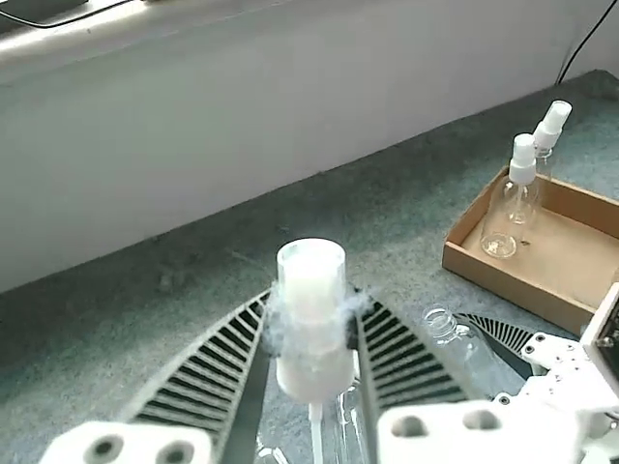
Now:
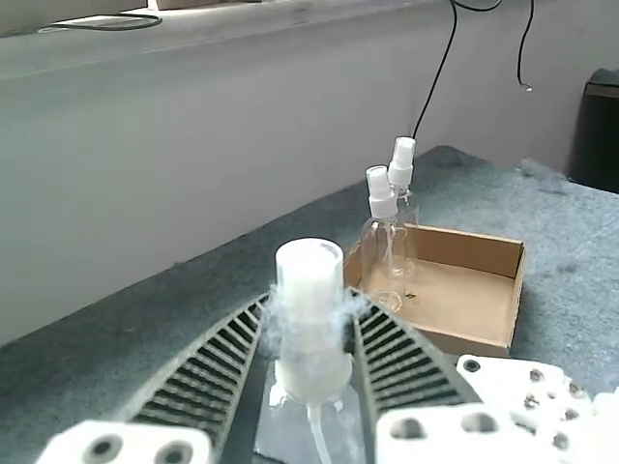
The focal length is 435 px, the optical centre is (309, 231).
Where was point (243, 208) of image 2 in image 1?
[381, 129]
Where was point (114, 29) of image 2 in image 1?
out of view
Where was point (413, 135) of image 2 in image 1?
[569, 59]
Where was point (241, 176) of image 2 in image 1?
[385, 100]
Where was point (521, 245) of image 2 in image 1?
out of view
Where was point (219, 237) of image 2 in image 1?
[356, 153]
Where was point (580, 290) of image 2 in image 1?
out of view
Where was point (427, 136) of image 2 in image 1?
[585, 61]
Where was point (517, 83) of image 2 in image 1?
out of view
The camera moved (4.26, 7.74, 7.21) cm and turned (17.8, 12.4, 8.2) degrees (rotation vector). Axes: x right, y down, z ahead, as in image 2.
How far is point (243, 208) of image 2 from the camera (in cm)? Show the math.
Match in image 1: (381, 129)
Lens distortion: small
Without the rotation = (381, 129) rotated by (-17.8, -12.4, -8.2) degrees = (280, 264)
Shift in y = 264 - 208 = 56 px
Pixels from centre = 264 - 231 = 33 px
Depth = (focal length × move down - pixels from centre × move ahead) / shift = (435 × 7.74 - 33 × 7.21) / 56 = (3366.9 - 237.93) / 56 = 3128.97 / 56 = 55.9 cm
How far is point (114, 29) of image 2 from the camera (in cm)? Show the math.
Match in image 1: out of view, so can't triangulate
Depth by eye ≈ 38.6 cm
